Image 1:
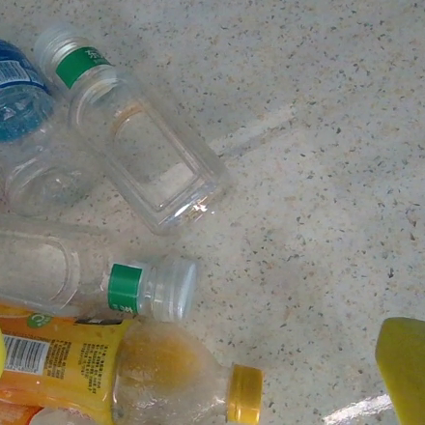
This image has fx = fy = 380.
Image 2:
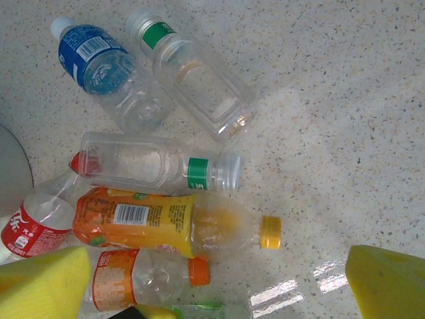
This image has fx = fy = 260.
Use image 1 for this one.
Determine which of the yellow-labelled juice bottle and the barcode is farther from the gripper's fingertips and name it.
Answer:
the barcode
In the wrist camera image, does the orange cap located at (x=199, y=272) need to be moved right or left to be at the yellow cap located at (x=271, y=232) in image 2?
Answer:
right
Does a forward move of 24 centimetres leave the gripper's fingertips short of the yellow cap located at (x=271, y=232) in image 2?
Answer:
no
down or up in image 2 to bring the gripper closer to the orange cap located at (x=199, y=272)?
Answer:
down
